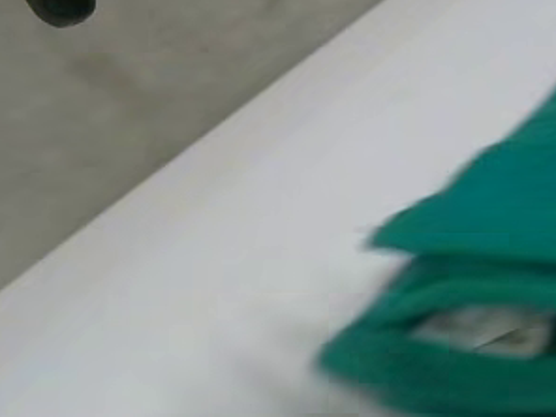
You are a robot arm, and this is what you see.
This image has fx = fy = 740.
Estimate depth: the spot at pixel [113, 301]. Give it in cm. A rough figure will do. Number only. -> 46
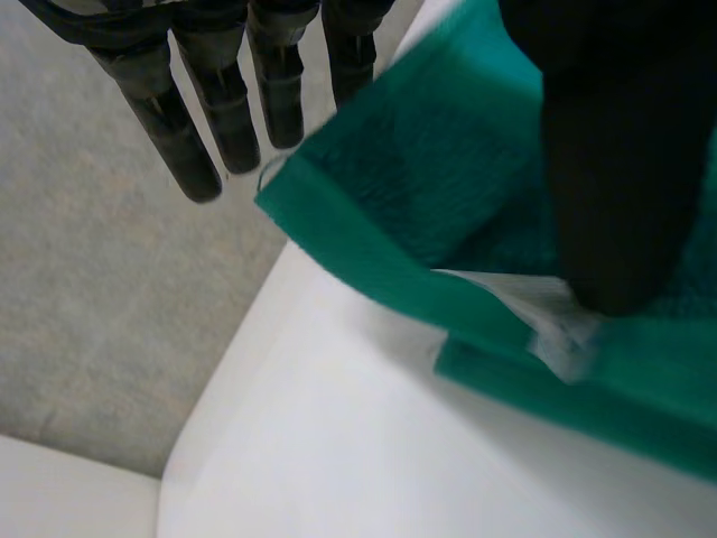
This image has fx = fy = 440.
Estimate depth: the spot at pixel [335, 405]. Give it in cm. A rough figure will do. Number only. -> 24
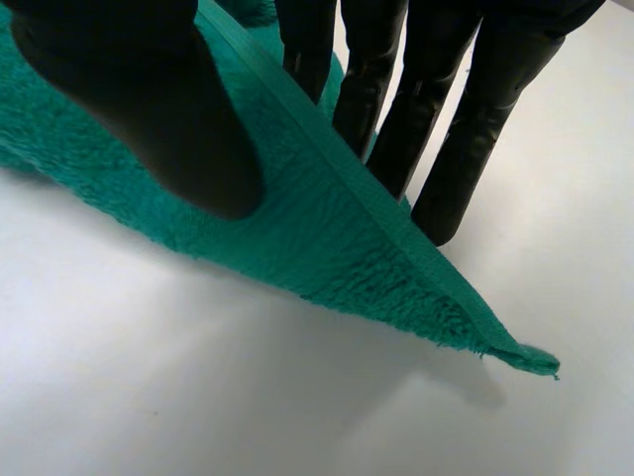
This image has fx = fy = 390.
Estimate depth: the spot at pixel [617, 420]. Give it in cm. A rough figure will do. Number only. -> 15
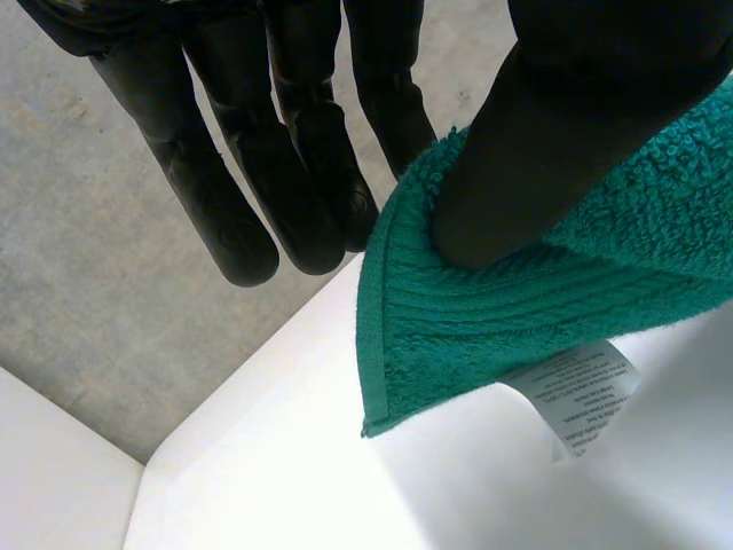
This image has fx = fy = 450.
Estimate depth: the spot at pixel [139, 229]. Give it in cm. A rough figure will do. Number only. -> 64
